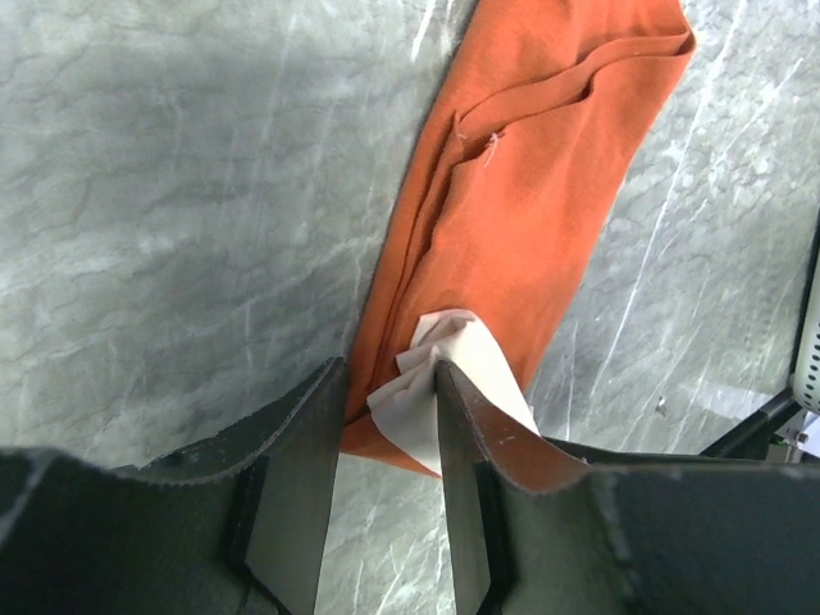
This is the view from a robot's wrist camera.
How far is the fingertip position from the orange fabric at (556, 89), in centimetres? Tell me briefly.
Distance from the fingertips to the orange fabric: 10.3 cm.
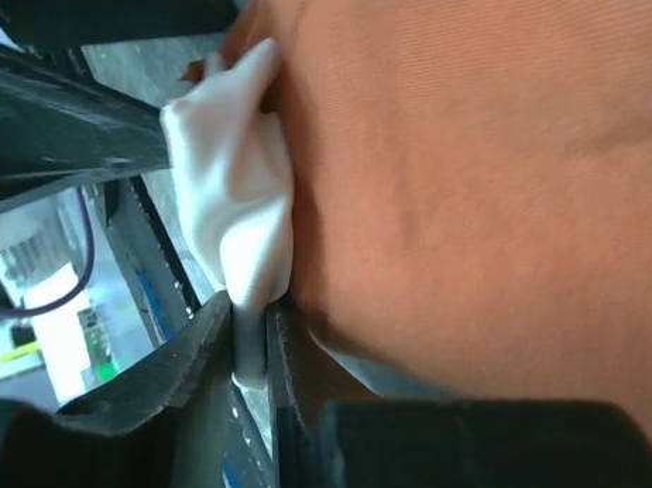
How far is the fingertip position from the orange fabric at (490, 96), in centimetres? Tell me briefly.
Distance from the fingertips to the orange fabric: 8.8 cm.
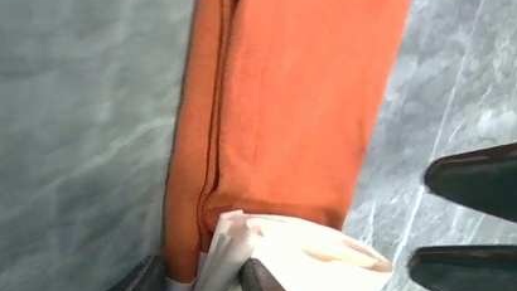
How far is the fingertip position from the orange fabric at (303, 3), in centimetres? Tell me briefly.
Distance from the fingertips to the orange fabric: 8.7 cm.
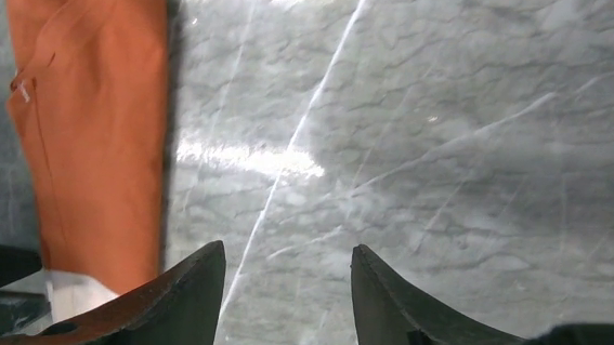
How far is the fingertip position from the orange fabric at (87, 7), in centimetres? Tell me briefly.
Distance from the fingertips to the orange fabric: 15.1 cm.
